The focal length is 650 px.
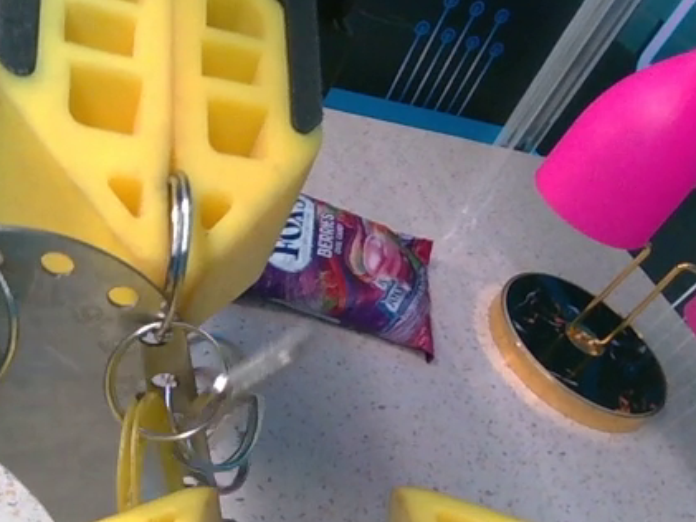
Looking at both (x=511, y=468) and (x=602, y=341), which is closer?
(x=511, y=468)

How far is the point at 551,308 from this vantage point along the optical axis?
0.564m

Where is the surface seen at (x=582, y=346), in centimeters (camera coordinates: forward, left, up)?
(54.1, -19.0, -7.0)

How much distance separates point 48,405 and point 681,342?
68.3 centimetres

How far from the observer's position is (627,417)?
49.8 cm

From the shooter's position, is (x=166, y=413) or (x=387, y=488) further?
(x=387, y=488)

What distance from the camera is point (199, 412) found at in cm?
9.2

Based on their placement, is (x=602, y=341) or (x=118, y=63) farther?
(x=602, y=341)

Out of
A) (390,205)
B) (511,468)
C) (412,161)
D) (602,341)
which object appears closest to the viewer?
(511,468)

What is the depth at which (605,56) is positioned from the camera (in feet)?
2.743

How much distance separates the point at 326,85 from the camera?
0.531 feet

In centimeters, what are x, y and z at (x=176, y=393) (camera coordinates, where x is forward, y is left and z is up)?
(9.1, 2.5, -1.9)

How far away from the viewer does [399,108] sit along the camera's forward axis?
0.839 metres

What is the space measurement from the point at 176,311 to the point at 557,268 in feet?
2.058

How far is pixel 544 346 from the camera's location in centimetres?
51.9

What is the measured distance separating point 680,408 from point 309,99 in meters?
0.568

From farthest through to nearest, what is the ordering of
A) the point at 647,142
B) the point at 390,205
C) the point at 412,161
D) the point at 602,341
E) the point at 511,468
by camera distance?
the point at 412,161 → the point at 390,205 → the point at 602,341 → the point at 511,468 → the point at 647,142

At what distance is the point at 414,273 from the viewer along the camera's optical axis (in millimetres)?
504

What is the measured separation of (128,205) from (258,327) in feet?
1.156

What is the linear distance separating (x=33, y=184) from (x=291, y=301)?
366 millimetres

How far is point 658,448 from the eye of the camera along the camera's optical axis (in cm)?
51.8

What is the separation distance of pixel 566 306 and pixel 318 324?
0.785ft

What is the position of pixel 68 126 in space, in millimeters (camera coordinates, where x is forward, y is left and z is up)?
(85, 38, 18)
